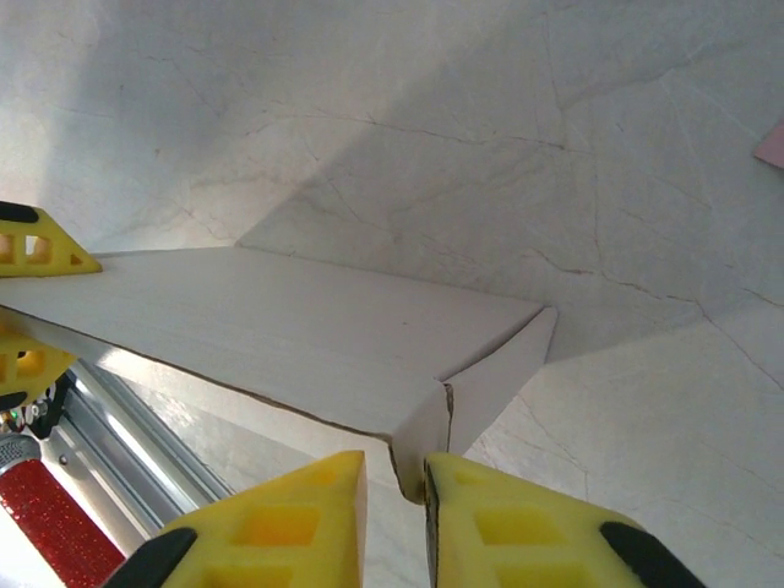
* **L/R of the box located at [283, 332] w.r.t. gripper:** left
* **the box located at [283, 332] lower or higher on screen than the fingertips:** higher
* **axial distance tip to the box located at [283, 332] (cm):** 4.8
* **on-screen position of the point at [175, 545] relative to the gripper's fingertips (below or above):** below
